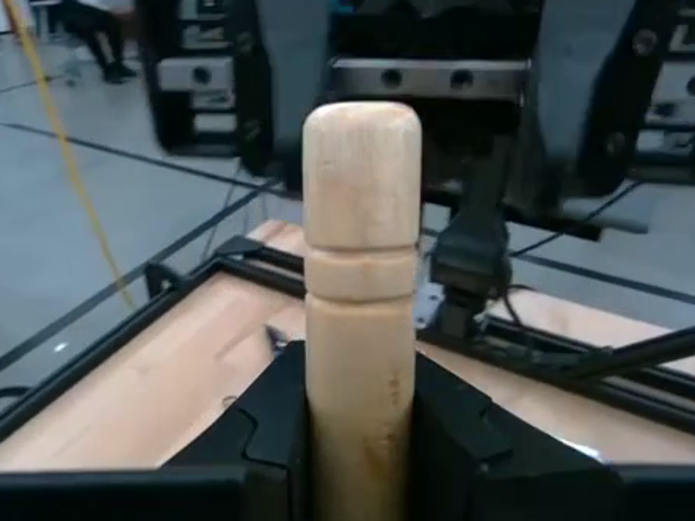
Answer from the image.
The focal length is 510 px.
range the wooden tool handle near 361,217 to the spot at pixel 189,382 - 1.9 ft.
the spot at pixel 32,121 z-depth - 13.8 ft.
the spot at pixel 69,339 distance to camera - 6.3 ft.
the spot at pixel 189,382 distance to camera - 1.9 ft.
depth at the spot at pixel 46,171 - 10.9 ft.
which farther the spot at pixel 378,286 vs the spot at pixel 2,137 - The spot at pixel 2,137.
